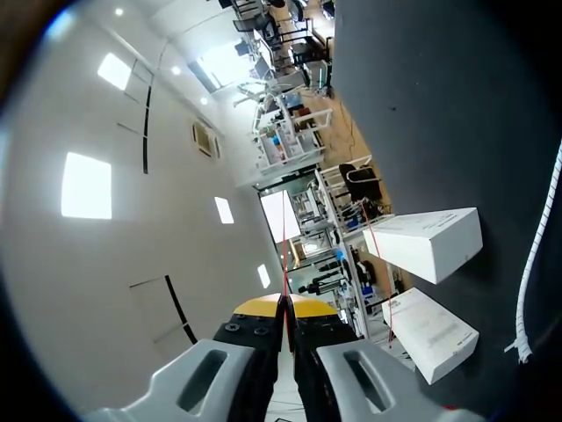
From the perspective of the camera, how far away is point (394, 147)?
1.074 feet

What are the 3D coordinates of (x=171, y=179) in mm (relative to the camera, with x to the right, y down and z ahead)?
(-1664, -517, 2302)

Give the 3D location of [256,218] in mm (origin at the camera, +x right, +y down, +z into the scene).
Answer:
(-927, 103, 5906)

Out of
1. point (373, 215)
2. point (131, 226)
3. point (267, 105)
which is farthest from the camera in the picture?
point (373, 215)

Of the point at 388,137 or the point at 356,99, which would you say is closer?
the point at 388,137

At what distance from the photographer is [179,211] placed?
2317 mm

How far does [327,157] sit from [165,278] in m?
4.12

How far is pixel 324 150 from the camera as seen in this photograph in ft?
14.17

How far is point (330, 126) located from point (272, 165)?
1.85m

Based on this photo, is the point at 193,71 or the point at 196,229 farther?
the point at 193,71

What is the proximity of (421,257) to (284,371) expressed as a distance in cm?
362.6

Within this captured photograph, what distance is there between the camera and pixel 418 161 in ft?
0.87

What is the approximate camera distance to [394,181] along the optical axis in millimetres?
385

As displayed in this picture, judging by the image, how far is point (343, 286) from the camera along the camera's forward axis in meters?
2.01

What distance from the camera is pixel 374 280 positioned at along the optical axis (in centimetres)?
352.7

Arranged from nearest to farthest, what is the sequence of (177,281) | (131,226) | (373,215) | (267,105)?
(131,226)
(177,281)
(267,105)
(373,215)

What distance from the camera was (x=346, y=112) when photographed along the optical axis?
2122 mm

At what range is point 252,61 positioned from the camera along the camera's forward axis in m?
4.01

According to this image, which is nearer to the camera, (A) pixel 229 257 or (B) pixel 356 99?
(B) pixel 356 99

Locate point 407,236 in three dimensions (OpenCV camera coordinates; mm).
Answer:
(166, 30, 213)

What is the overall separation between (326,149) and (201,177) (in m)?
2.83

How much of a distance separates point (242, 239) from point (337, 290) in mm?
3032

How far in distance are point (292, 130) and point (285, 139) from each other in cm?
170.4
